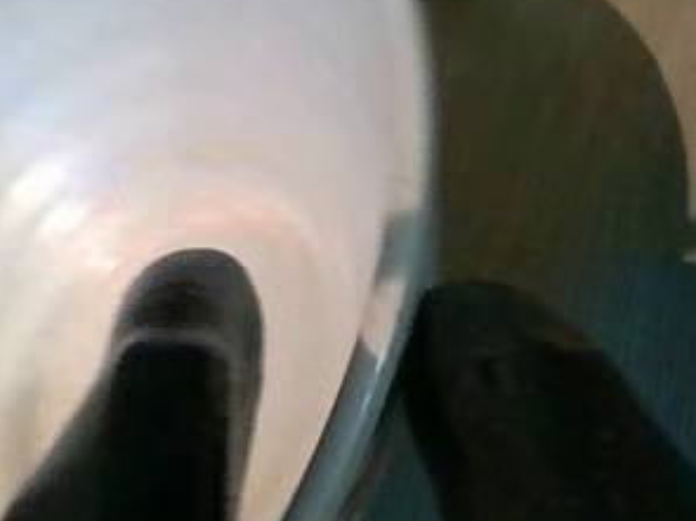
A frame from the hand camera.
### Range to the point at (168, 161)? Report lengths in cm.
19.0

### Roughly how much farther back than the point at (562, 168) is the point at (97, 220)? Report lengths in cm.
2.9

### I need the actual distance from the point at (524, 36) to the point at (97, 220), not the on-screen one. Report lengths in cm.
9.5

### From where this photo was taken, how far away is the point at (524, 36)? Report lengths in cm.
19.1

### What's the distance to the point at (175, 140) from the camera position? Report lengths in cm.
18.7

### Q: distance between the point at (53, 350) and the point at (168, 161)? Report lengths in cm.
4.6

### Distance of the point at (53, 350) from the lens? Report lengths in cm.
19.4

